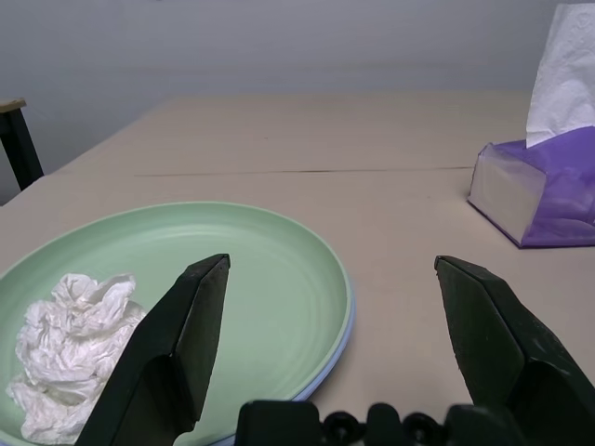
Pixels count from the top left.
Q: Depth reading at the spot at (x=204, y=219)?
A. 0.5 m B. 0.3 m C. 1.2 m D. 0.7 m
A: B
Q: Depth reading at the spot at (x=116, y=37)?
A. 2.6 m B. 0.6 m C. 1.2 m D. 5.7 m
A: C
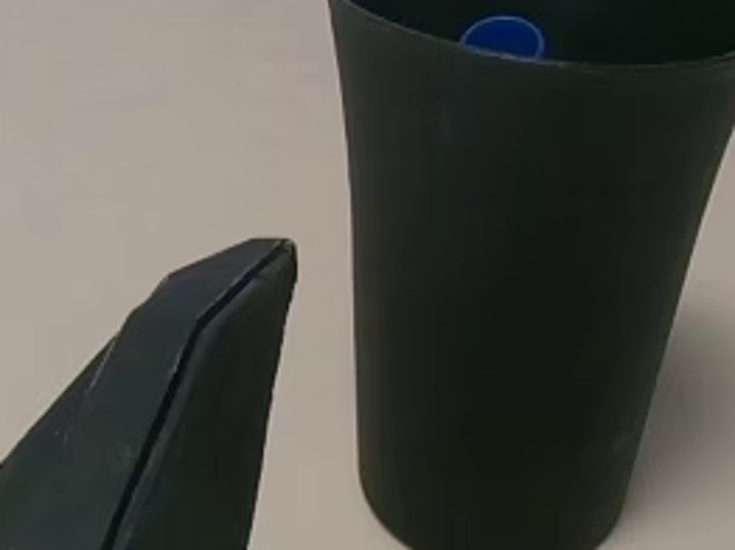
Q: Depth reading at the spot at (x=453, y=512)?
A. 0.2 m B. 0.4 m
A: A
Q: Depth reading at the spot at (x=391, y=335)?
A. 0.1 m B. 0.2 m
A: B
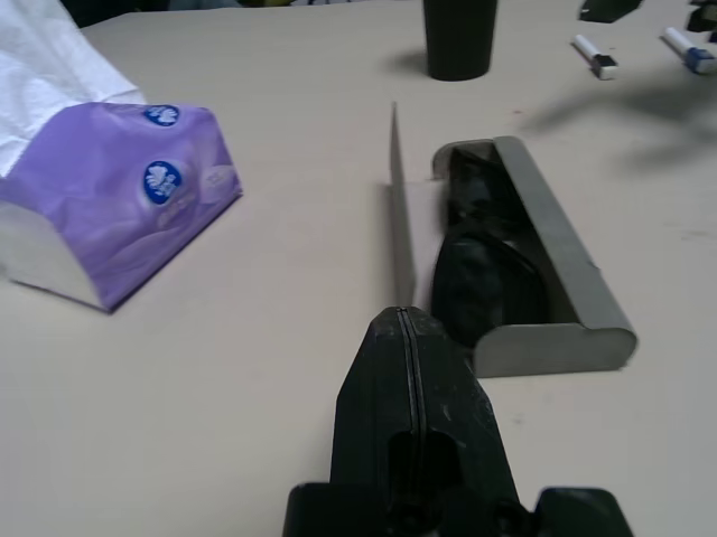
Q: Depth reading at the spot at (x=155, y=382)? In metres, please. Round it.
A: 0.2 m.
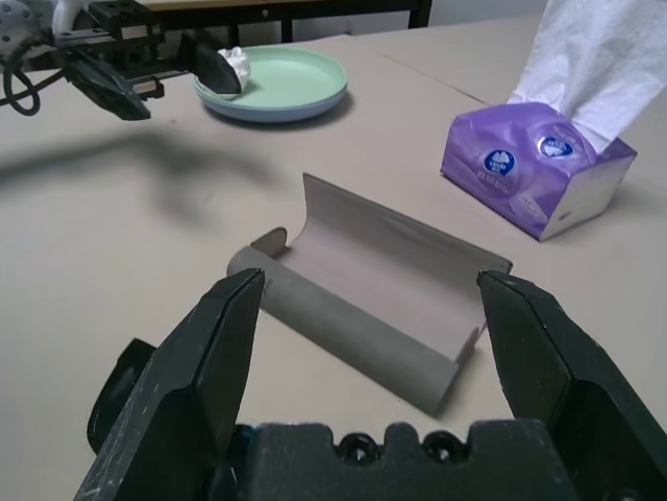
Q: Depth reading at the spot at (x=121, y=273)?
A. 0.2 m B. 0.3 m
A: B
